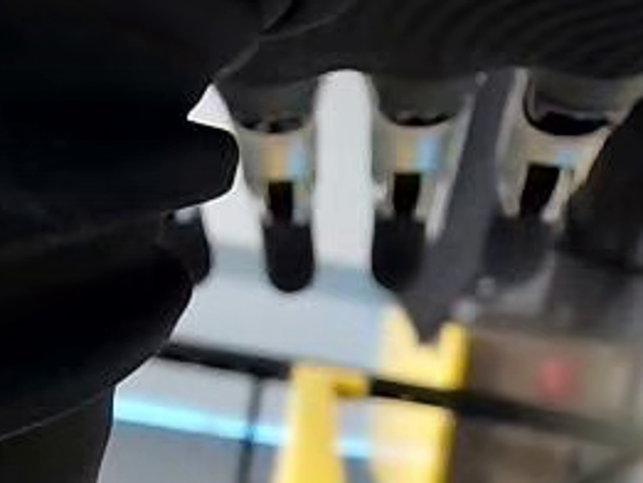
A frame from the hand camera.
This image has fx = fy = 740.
- Need depth of pixel (540, 198) from the camera.
- 0.149 m
- Need depth of pixel (173, 97) from the camera.
- 0.063 m
- Need depth of pixel (183, 67) from the camera.
- 0.063 m
- Need depth of pixel (57, 237) from the camera.
- 0.054 m
- Need depth of pixel (444, 50) from the camera.
- 0.100 m
- Need depth of pixel (624, 40) from the camera.
- 0.098 m
- is pixel (535, 240) closer than 0.1 m to the camera
- No
- If you stretched a string from pixel (540, 198) straight to pixel (444, 50), how long would it be?
- 0.058 m
